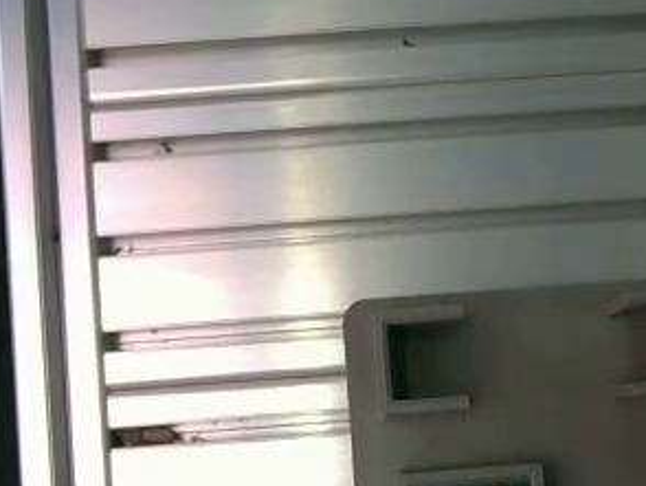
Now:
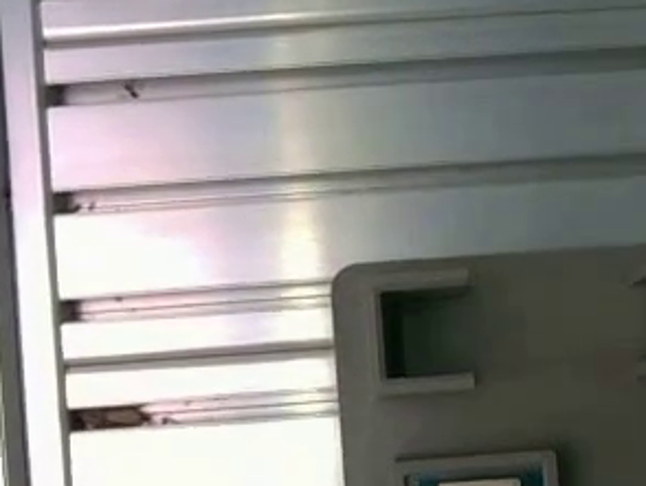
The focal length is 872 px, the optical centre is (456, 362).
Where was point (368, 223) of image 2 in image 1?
[375, 263]
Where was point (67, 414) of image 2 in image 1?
[108, 433]
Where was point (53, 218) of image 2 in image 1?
[97, 260]
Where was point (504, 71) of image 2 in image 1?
[495, 129]
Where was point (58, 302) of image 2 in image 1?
[101, 334]
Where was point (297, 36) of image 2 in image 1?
[313, 99]
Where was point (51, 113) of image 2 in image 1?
[96, 167]
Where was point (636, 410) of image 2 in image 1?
[614, 428]
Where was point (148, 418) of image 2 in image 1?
[179, 437]
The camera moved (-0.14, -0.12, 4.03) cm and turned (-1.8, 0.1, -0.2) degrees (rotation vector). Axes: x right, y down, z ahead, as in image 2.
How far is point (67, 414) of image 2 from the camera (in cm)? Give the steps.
In image 1: (108, 433)
Lens distortion: small
Without the rotation = (108, 433) rotated by (1.8, -0.1, 0.2) degrees = (107, 404)
Shift in x = 107 − 67 = 40 px
Pixels from centre = 107 − 456 = -349 px
Depth = (focal length × move right − pixels from centre × move ahead) ÷ shift = (872 × (-0.14) − (-349) × 4.03) ÷ 40 = (-122.08 − (-1406.47)) ÷ 40 = 1284.39 ÷ 40 = 32.1 cm
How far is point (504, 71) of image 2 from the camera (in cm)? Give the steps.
In image 1: (495, 129)
Lens distortion: small
Without the rotation = (495, 129) rotated by (1.8, -0.1, 0.2) degrees = (495, 100)
Shift in y = 100 − 71 = 29 px
Pixels from centre = 100 − 362 = -262 px
Depth = (focal length × move down − pixels from centre × move ahead) ÷ shift = (872 × (-0.12) − (-262) × 4.03) ÷ 29 = (-104.64 − (-1055.86)) ÷ 29 = 951.22 ÷ 29 = 32.8 cm
